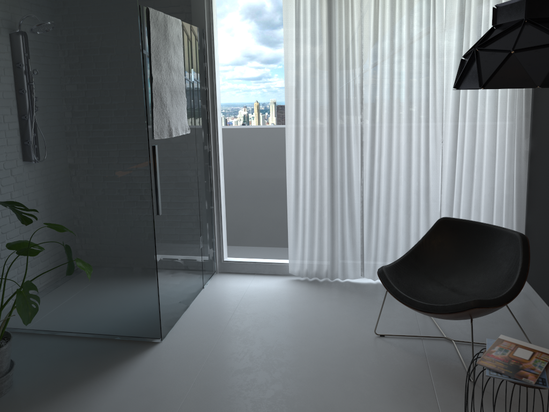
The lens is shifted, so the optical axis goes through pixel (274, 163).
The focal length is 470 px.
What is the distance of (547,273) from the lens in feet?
10.5

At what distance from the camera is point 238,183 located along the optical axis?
4125mm

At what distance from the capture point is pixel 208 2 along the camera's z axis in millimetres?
3877

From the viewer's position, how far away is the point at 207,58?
3925 mm

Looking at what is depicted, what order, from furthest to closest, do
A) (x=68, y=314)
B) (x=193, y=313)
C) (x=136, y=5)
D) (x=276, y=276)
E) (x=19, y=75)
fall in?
(x=276, y=276) → (x=193, y=313) → (x=68, y=314) → (x=19, y=75) → (x=136, y=5)

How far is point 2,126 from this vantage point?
303 cm

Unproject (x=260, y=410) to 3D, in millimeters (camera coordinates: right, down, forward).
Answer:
(-69, 1239, 2378)

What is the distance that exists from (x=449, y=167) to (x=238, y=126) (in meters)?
1.74

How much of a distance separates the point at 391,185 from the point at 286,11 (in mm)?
1601

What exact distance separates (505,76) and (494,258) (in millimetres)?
1759

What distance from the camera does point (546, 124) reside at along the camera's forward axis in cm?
323

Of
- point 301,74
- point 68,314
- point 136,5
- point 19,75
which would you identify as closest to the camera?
point 136,5

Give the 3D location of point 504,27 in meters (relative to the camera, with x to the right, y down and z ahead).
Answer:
(0.85, -0.50, 1.76)

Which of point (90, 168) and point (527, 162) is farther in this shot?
point (527, 162)

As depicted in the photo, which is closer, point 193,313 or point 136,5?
point 136,5

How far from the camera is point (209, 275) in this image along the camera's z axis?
4.05 m

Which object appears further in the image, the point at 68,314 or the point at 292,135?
the point at 292,135

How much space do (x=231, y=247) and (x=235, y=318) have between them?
95 centimetres

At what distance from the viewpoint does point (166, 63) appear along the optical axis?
3.11m

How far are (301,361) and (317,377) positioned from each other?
0.19 metres

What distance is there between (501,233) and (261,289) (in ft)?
6.03

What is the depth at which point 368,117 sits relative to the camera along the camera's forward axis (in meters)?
3.76

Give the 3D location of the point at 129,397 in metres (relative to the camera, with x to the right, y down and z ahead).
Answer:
(-0.77, 1.24, 2.51)
